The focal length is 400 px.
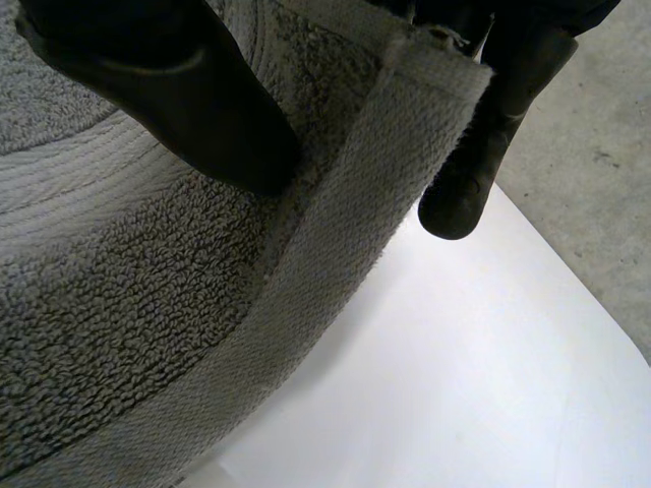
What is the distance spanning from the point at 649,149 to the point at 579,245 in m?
0.126

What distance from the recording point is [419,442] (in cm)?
20.2

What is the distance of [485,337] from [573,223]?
0.284 meters

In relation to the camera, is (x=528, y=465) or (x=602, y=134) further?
(x=602, y=134)

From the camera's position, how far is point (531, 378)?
0.994 feet

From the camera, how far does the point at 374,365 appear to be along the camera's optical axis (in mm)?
213

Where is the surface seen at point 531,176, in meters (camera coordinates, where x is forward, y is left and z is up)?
(0.497, -0.262, 0.080)

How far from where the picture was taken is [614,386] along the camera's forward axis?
0.388 meters

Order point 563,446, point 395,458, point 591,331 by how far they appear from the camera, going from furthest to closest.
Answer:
point 591,331
point 563,446
point 395,458

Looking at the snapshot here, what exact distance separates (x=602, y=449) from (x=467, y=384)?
162 mm

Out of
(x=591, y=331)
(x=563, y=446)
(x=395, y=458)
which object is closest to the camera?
(x=395, y=458)

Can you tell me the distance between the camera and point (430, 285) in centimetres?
28.8

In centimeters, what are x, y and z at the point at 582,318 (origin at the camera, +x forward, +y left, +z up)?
(43.3, -28.4, -8.5)

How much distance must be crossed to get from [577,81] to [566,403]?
34.6 centimetres

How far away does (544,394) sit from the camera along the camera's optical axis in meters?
0.302

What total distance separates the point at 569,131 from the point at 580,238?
13.0 centimetres

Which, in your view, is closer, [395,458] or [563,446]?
[395,458]

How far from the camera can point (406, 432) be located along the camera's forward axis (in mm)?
201

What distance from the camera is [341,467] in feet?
0.556

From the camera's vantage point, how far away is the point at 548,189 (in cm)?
49.1

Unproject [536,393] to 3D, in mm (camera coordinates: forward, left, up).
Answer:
(295, -159, -114)

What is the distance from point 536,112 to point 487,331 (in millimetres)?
312

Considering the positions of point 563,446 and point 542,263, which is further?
point 542,263
